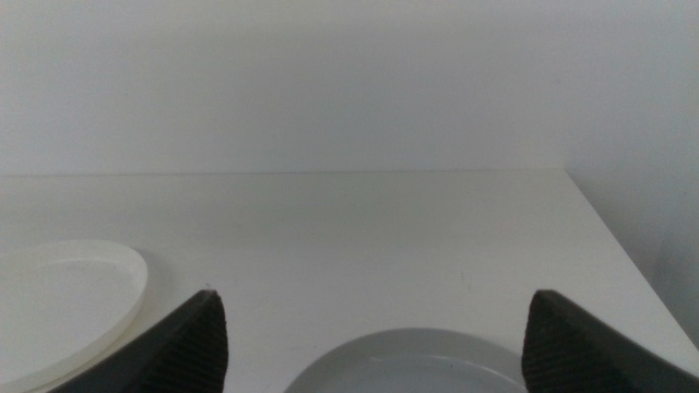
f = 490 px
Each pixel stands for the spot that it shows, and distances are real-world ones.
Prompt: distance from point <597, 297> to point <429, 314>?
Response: 140 mm

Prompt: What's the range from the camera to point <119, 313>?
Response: 405 mm

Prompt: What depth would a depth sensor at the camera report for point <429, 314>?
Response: 391 mm

